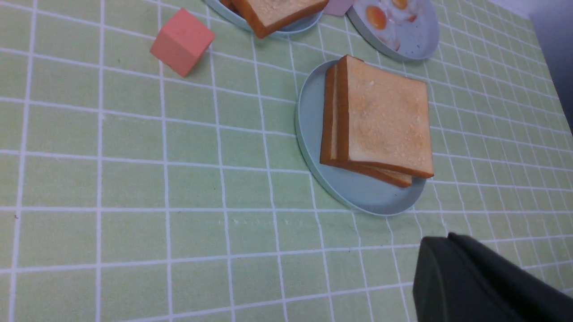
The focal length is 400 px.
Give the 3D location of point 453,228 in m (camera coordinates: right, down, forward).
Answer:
(0.205, 0.078, 0.505)

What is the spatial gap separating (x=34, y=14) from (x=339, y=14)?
34.0cm

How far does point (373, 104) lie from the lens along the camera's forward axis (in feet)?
1.392

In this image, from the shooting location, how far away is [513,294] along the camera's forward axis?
88mm

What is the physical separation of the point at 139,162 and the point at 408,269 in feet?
0.974

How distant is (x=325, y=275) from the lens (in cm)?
37.7

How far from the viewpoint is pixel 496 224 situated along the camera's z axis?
1.836 feet

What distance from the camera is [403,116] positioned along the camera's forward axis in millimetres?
443

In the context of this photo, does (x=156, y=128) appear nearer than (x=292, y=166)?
Yes

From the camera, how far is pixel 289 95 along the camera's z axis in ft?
1.410

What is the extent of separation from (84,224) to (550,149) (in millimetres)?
774

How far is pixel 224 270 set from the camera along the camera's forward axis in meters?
0.325

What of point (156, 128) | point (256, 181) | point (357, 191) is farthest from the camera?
point (357, 191)

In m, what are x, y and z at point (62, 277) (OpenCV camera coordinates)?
(-0.147, 0.072, 0.264)

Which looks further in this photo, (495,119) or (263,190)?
(495,119)

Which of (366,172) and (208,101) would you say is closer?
(208,101)

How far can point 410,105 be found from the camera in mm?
452

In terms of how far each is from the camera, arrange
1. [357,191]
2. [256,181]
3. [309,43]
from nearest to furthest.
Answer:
[256,181], [357,191], [309,43]

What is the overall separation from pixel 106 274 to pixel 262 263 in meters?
0.123

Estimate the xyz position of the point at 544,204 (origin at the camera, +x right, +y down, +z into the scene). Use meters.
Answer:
(0.413, 0.063, 0.657)

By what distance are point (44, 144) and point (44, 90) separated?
4.3cm

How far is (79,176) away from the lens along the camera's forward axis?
28.9cm

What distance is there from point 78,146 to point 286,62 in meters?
0.233
